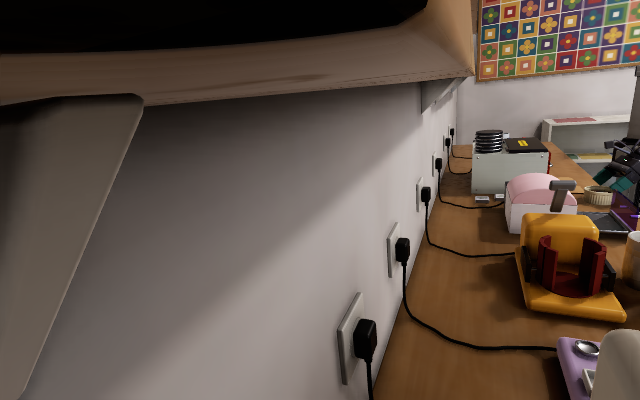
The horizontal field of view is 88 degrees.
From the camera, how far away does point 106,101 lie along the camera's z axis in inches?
1.71

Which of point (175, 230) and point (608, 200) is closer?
point (175, 230)

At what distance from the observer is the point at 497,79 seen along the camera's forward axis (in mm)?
2746

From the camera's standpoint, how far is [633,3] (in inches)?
90.57

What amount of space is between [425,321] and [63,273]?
718mm

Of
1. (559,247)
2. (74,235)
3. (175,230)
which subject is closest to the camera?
(74,235)

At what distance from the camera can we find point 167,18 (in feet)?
0.263

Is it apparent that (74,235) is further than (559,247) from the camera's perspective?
No

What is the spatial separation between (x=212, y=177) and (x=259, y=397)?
0.566 feet

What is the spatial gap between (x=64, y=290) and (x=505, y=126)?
3.285m

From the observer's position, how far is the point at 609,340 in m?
0.261

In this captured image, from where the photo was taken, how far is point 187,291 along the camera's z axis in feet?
0.608

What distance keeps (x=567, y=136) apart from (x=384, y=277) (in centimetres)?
285.4

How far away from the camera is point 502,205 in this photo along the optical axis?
1252 mm

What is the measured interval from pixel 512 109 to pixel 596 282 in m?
2.560

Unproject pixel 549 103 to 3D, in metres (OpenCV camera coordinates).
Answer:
(1.837, -0.773, 2.675)

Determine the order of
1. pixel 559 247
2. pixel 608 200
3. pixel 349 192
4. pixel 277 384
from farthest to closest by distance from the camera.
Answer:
pixel 608 200 > pixel 559 247 > pixel 349 192 > pixel 277 384

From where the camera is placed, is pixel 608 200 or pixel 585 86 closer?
pixel 608 200

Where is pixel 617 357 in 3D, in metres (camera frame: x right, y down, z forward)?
(0.219, 0.116, 0.246)

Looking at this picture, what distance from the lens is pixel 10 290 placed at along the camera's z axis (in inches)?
2.37

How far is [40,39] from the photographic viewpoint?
87mm

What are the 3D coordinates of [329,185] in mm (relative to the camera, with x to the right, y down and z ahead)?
(10, -16, 366)

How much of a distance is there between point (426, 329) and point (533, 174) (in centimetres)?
71.8
